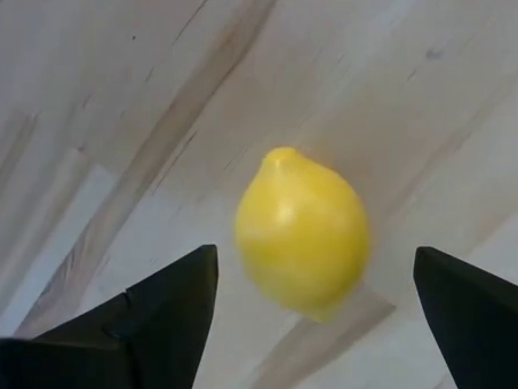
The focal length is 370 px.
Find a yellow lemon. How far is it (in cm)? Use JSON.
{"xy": [302, 231], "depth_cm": 10.3}
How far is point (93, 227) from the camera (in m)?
0.138
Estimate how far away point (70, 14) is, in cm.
11.2
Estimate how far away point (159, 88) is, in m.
0.123
